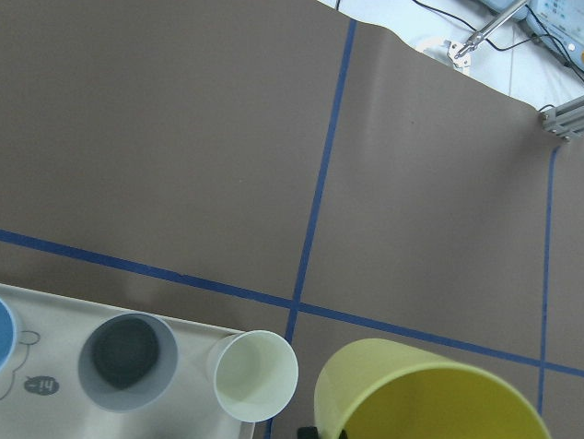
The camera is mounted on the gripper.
| distance from camera to pixel x=531, y=67 | 889 millimetres |
| distance from camera to pixel x=273, y=140 | 514 millimetres |
| distance from camera to pixel x=50, y=238 | 405 millimetres |
| distance from camera to pixel x=17, y=205 | 399 millimetres |
| distance from camera to pixel x=307, y=61 | 552 millimetres |
| distance from camera to pixel x=133, y=258 | 430 millimetres |
| depth at pixel x=211, y=241 | 464 millimetres |
